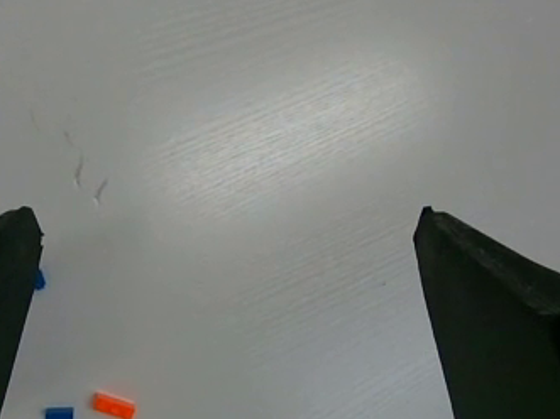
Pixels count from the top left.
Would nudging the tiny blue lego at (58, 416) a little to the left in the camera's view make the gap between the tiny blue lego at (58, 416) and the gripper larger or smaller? Larger.
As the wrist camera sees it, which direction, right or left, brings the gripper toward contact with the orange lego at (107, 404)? Left.
